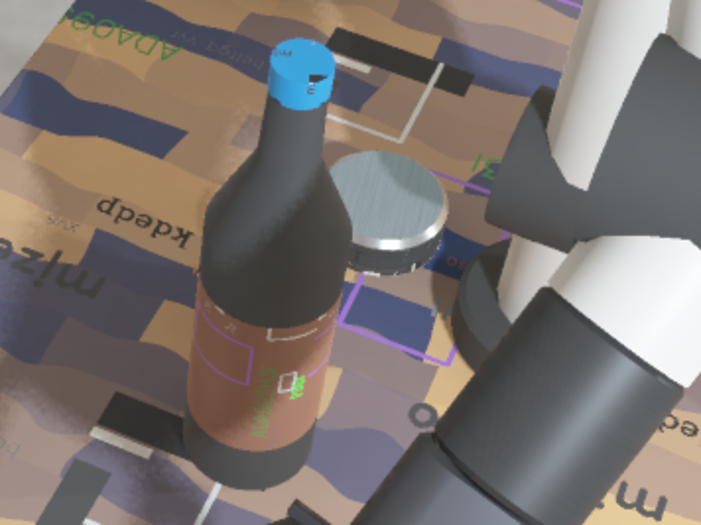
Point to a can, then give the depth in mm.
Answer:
(390, 211), 1127 mm

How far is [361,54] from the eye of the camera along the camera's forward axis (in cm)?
127.1

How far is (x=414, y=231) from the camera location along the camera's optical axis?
1.12 meters

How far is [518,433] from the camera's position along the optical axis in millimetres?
649

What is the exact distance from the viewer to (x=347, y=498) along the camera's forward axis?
1025 millimetres

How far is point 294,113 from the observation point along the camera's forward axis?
82.4 cm

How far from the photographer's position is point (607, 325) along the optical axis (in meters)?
0.64

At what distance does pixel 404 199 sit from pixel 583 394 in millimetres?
501

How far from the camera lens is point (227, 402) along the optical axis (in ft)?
3.15

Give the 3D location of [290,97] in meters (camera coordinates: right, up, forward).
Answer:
(-0.027, 0.076, 0.816)

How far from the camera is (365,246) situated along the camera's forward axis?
111.2cm

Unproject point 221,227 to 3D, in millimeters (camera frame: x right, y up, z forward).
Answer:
(-64, 18, 883)

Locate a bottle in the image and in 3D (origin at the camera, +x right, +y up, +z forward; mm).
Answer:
(268,288), at (-40, -13, 883)
